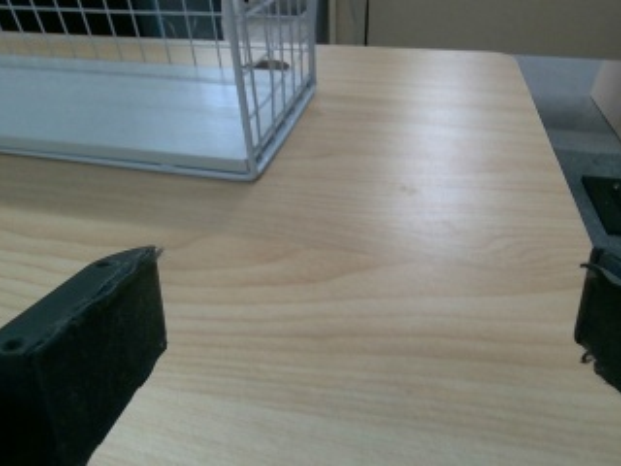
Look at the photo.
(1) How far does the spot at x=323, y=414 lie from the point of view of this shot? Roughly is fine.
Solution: 15cm.
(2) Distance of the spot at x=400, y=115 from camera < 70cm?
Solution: Yes.
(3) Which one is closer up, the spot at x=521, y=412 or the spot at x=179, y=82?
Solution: The spot at x=521, y=412.
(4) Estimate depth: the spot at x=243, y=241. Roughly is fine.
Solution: 22cm.
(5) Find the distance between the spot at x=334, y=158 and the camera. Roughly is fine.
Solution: 29cm.
